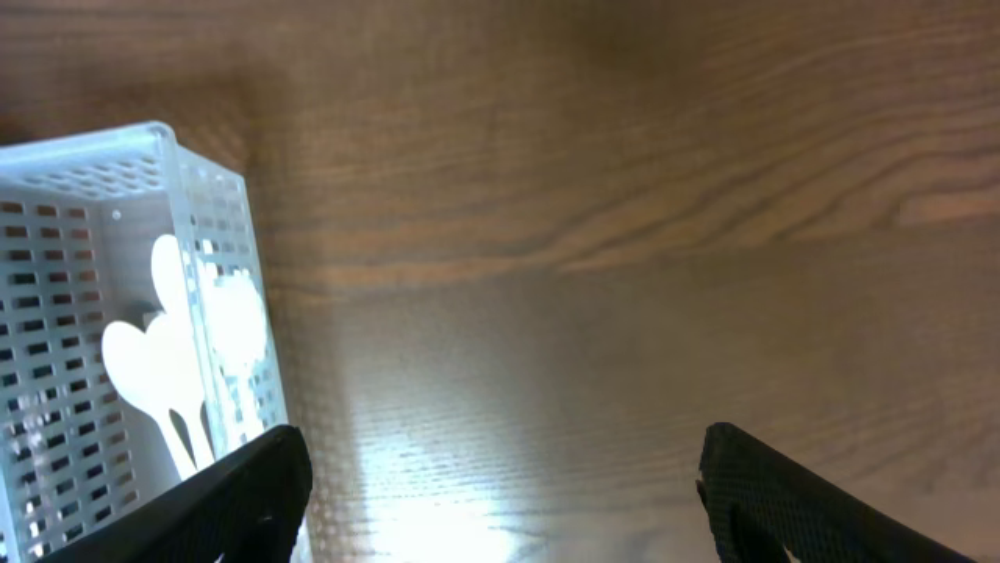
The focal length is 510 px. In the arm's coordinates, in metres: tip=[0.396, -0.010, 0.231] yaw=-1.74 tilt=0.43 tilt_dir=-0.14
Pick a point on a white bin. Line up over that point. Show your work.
White bin: pixel (105, 188)
Where the gripper would land: (500, 331)
Offset right in the picture ≈ -0.245 m
Offset up in the picture ≈ 0.088 m
Picture right, in the arm's axes = (cos(yaw), sin(yaw)) = (cos(-1.74), sin(-1.74)) = (-0.168, -0.986)
Picture up, in the arm's axes = (-sin(yaw), cos(yaw)) = (0.986, -0.168)
Move = offset right · picture right + offset up · picture up = -0.245 · (-0.168, -0.986) + 0.088 · (0.986, -0.168) = (0.128, 0.227) m
Goal = tip + move = (0.396, -0.010) + (0.128, 0.227) = (0.524, 0.217) m
Distance to move = √(0.128² + 0.227²) = 0.261 m
Lined up before the move (within 0.02 m)? 0.261 ≥ 0.02, so no
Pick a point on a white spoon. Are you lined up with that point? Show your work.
White spoon: pixel (127, 351)
Where the gripper would land: (500, 331)
Offset right in the picture ≈ -0.240 m
Offset up in the picture ≈ -0.015 m
Picture right, in the arm's axes = (cos(yaw), sin(yaw)) = (cos(-1.74), sin(-1.74)) = (-0.168, -0.986)
Picture up, in the arm's axes = (-sin(yaw), cos(yaw)) = (0.986, -0.168)
Move = offset right · picture right + offset up · picture up = -0.240 · (-0.168, -0.986) + (-0.015) · (0.986, -0.168) = (0.026, 0.239) m
Goal = tip + move = (0.396, -0.010) + (0.026, 0.239) = (0.422, 0.229) m
Distance to move = √(0.026² + 0.239²) = 0.240 m
Lined up (within 0.02 m)? 0.240 ≥ 0.02, so no
